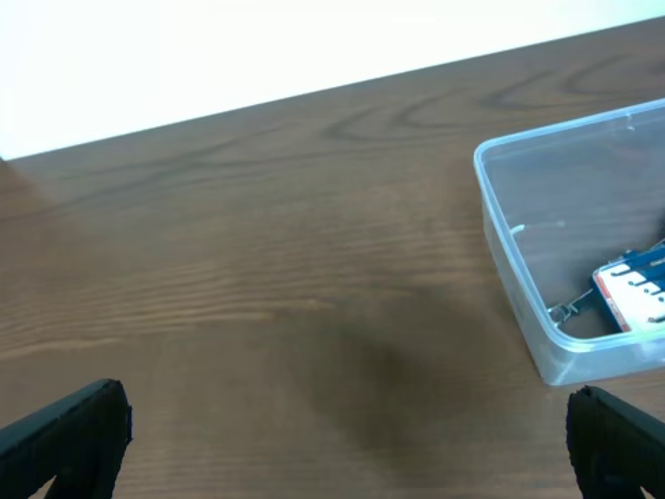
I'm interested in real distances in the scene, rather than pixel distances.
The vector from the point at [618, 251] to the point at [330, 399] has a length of 27.8 cm.
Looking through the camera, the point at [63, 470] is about 7.9 cm away.
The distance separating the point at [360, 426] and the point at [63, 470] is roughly 29.1 cm.
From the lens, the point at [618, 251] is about 37.9 cm away.
